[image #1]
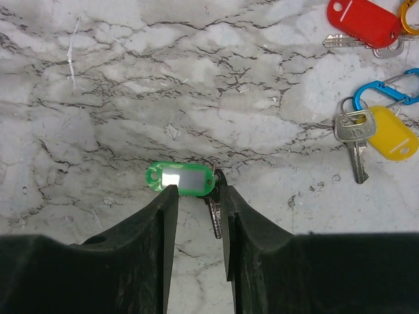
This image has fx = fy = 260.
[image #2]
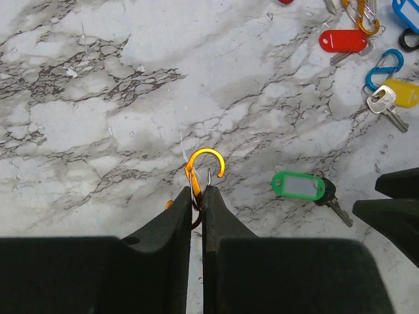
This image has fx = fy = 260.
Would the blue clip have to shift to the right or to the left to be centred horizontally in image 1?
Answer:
Left.
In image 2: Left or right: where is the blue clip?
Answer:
Right.
